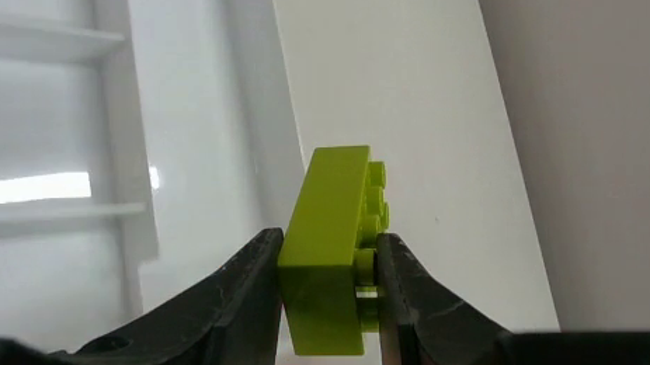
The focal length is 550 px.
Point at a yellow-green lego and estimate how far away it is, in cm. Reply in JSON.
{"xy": [326, 259], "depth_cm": 13.3}
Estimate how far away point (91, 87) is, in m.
0.266
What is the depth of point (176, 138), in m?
0.295
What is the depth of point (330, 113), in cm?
39.1
